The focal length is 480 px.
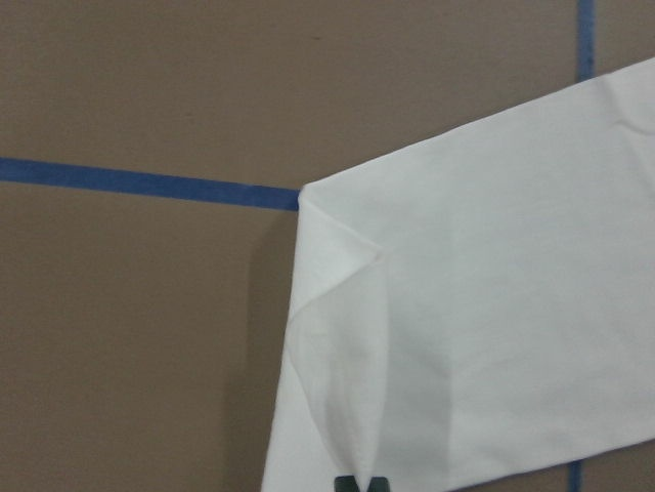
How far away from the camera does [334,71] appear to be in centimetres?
22.6

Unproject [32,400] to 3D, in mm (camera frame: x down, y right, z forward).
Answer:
(59, -116, 185)

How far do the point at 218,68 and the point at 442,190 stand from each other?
0.12m

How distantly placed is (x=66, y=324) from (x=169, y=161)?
0.08 metres

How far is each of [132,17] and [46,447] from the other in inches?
7.27

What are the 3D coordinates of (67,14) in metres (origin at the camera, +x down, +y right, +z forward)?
(-0.103, -0.115, 0.209)

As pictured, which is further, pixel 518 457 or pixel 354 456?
pixel 518 457

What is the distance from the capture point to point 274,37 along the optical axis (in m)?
0.22

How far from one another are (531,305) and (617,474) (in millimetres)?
87

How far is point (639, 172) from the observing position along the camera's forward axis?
0.24m

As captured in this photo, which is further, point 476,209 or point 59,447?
point 476,209

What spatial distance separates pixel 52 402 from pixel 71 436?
0.01 meters

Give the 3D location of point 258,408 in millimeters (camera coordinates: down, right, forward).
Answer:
(66, -29, 198)

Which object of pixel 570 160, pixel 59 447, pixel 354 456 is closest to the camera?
pixel 354 456

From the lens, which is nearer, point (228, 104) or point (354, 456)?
point (354, 456)

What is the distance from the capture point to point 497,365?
218mm

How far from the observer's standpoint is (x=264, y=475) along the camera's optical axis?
0.638 feet

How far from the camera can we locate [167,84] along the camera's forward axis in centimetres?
21.2

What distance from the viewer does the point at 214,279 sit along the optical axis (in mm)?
203

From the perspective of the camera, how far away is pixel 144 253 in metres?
0.20

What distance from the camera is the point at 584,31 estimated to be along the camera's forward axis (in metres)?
0.25

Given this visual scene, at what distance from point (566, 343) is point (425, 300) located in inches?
2.86

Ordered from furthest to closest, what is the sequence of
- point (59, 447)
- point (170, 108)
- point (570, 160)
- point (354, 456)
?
point (570, 160) > point (170, 108) > point (59, 447) > point (354, 456)
